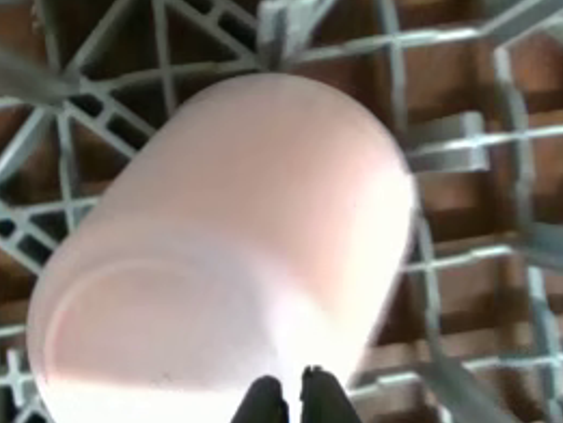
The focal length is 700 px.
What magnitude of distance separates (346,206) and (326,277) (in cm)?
2.3

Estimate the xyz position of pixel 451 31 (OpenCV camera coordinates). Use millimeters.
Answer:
(58, -61, 235)

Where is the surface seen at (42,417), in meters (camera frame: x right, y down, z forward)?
(-0.082, 0.070, 0.242)

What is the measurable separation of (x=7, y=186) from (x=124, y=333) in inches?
5.21

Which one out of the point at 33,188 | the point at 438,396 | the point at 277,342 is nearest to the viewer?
the point at 277,342

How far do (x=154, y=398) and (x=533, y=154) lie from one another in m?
0.180

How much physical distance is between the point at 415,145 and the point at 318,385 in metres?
0.108

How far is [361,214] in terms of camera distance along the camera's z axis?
0.156 m

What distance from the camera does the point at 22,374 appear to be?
236 mm

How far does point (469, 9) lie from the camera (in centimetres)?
24.7

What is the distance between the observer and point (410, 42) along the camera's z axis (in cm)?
23.4

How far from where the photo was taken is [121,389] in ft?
0.412

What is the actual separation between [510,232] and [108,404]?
167mm

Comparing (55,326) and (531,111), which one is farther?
(531,111)

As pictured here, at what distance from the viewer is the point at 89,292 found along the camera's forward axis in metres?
0.127

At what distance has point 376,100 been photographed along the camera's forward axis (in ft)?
0.799

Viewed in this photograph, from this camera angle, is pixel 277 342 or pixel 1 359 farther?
pixel 1 359

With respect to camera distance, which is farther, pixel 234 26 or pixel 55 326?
pixel 234 26

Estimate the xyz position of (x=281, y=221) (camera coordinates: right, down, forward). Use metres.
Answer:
(0.000, 0.002, 0.134)

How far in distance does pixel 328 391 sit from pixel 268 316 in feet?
0.117

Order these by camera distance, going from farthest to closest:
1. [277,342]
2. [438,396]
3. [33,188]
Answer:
[33,188], [438,396], [277,342]

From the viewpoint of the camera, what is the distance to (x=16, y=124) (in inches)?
9.31

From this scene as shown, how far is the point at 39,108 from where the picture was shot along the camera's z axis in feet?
0.748
